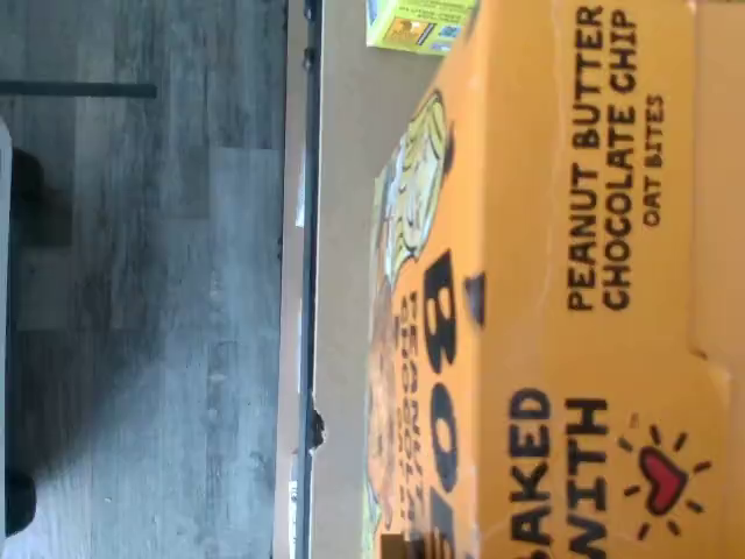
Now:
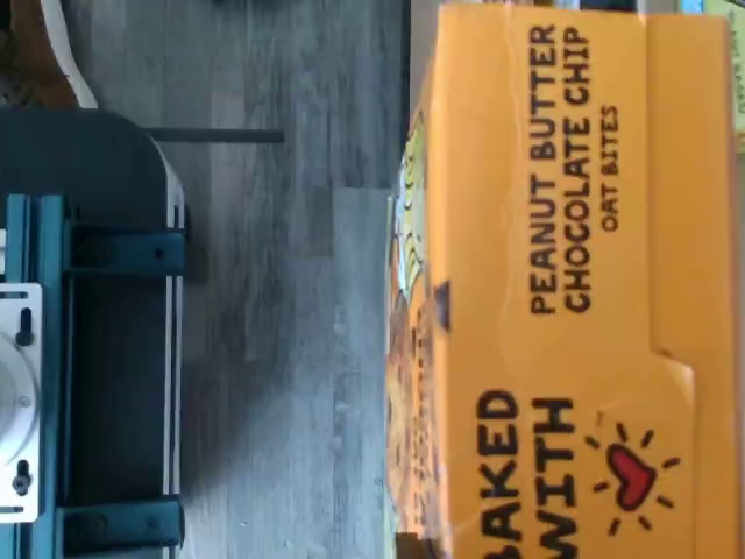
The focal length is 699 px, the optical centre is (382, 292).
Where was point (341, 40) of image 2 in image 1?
out of view
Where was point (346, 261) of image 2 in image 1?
[223, 225]
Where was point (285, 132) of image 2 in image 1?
[158, 86]
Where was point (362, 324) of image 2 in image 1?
[240, 291]
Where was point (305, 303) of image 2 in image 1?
[178, 268]
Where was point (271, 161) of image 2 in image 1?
[143, 117]
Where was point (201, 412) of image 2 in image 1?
[63, 383]
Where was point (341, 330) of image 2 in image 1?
[218, 297]
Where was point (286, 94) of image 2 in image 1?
[160, 47]
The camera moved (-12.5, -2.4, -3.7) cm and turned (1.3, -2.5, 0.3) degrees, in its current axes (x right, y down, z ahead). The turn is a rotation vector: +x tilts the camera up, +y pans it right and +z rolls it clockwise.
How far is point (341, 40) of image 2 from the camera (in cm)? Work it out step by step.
Match in image 1: out of view, so can't triangulate
Depth by eye ≈ 104.5 cm
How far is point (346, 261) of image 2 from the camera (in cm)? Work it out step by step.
Match in image 1: (223, 225)
Lens distortion: small
Corrected for the turn = (223, 225) rotated by (-1.3, 2.5, -0.3) degrees = (255, 242)
Shift in x = 255 - 346 = -91 px
Pixels from centre = 255 - 382 = -127 px
Depth = (focal length · move right - pixels from centre · move ahead) / shift = (699 · (-12.5) - (-127) · (-3.7)) / (-91) = (-8737.5 - 469.9) / (-91) = -9207.4 / (-91) = 101.2 cm
